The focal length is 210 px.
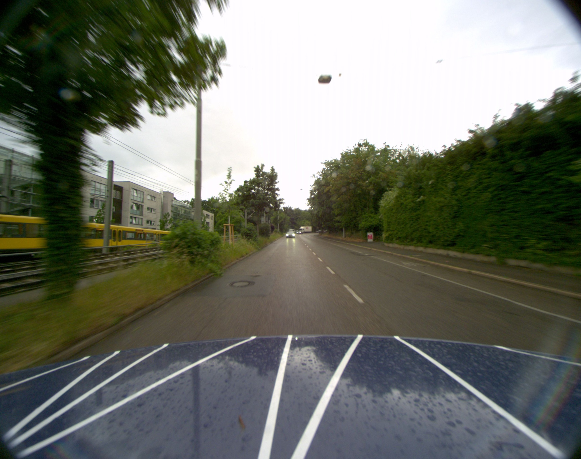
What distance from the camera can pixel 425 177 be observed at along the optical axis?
12696 mm

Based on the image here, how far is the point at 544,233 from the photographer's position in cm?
694

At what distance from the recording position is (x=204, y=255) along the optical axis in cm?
747

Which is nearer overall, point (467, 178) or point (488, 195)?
point (488, 195)

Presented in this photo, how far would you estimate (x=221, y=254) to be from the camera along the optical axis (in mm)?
9638

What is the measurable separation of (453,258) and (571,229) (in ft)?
14.4

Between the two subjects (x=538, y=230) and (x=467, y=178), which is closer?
(x=538, y=230)

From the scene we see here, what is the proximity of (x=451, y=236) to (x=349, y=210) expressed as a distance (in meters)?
21.2

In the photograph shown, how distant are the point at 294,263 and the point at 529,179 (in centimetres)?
945

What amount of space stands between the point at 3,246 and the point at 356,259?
24.7 meters

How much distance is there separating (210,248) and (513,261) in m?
11.8

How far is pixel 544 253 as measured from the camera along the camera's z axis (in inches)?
271

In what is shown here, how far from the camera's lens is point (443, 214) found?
1130 cm

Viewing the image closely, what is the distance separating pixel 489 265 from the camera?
870cm

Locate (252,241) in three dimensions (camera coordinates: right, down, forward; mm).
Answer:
(-3379, 1032, 18017)

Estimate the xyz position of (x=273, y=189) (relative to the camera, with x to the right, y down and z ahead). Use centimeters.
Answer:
(-196, -453, 2340)

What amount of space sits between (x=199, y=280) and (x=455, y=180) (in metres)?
12.6

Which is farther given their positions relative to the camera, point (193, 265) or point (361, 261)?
point (361, 261)

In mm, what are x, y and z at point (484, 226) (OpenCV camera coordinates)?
(8325, -126, 8932)

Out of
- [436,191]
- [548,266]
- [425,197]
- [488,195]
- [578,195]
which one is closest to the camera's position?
[578,195]

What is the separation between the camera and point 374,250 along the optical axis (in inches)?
631

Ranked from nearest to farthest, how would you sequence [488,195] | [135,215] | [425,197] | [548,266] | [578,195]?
[578,195] < [548,266] < [488,195] < [425,197] < [135,215]

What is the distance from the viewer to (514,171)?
25.1ft
